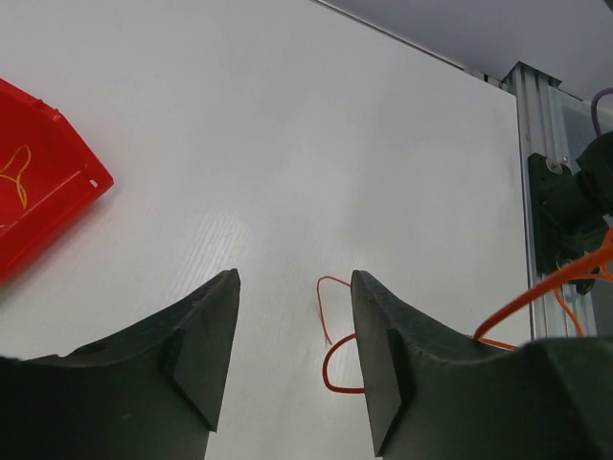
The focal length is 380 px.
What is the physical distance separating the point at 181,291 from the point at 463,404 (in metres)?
0.309

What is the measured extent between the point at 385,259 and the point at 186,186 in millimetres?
221

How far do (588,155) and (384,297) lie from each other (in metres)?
0.450

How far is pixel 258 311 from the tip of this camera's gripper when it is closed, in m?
0.201

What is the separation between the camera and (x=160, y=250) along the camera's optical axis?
1.109ft

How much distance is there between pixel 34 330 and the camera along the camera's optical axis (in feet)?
0.926

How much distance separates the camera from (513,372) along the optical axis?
1.46 inches

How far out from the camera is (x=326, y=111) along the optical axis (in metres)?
0.479

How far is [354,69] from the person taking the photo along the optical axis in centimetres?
53.5

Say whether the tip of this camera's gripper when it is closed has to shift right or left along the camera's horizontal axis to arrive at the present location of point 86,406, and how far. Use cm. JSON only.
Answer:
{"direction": "left", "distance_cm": 2.5}

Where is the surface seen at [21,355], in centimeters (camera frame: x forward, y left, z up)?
(27.3, 21.2, -8.8)

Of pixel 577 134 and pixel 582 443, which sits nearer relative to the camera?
pixel 582 443

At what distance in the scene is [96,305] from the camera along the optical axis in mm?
302

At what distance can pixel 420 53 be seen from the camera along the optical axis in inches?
23.77

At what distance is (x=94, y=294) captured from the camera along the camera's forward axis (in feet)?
1.002

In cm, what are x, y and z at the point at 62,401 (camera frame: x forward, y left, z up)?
(4.7, 3.2, -2.1)

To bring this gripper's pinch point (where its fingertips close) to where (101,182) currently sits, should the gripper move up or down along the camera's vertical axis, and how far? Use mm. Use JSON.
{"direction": "up", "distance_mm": 61}

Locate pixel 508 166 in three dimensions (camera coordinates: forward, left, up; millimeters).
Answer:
(540, -289, 100)

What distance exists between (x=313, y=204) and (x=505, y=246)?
9.92 inches

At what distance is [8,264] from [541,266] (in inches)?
21.29

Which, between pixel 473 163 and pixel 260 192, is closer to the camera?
pixel 260 192

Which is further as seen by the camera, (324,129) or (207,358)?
(324,129)

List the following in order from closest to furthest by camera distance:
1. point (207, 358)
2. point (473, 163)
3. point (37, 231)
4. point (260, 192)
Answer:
point (207, 358), point (37, 231), point (260, 192), point (473, 163)

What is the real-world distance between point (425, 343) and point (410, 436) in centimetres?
1.7

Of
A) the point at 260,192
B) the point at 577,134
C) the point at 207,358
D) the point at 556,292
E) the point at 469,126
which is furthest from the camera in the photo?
the point at 577,134

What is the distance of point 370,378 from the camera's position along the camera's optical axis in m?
0.103

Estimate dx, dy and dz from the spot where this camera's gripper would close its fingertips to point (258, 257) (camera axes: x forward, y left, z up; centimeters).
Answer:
(21.4, 4.4, -0.5)
